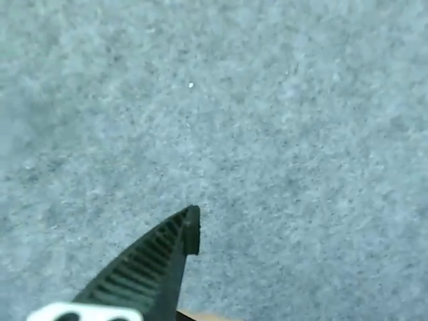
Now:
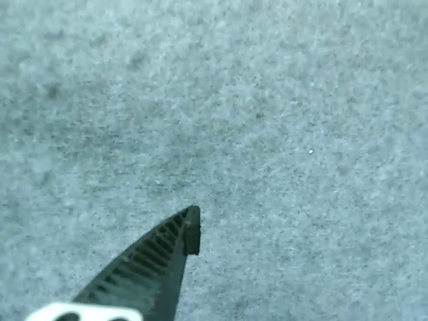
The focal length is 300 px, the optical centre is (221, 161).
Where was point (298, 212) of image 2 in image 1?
[202, 160]
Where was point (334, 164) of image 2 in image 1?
[227, 94]
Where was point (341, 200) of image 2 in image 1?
[248, 134]
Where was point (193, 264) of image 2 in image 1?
[101, 248]
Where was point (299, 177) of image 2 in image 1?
[191, 119]
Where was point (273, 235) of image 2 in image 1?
[181, 194]
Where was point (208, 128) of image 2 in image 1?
[61, 87]
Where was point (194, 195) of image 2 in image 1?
[75, 172]
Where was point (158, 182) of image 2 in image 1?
[26, 168]
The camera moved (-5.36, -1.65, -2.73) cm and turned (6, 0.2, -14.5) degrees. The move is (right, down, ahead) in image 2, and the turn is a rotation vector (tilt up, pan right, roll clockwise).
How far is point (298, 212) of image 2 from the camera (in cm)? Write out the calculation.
Match in image 1: (202, 160)
Lens distortion: small
Without the rotation = (202, 160) rotated by (-6, -0.2, 14.5) degrees = (198, 186)
Parallax in x = 198 - 298 = -100 px
Pixels from centre = 198 - 221 = -23 px
Depth = (focal length * move right - pixels from centre * move ahead) / parallax = (300 * (-5.36) - (-23) * (-2.73)) / (-100) = (-1608 - 62.79) / (-100) = -1670.79 / (-100) = 16.7 cm
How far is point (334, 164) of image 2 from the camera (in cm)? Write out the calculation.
Match in image 1: (227, 94)
Lens distortion: small
Without the rotation = (227, 94) rotated by (-6, -0.2, 14.5) degrees = (238, 129)
Parallax in x = 238 - 334 = -96 px
Pixels from centre = 238 - 221 = 17 px
Depth = (focal length * move right - pixels from centre * move ahead) / parallax = (300 * (-5.36) - 17 * (-2.73)) / (-96) = (-1608 - (-46.41)) / (-96) = -1561.59 / (-96) = 16.3 cm
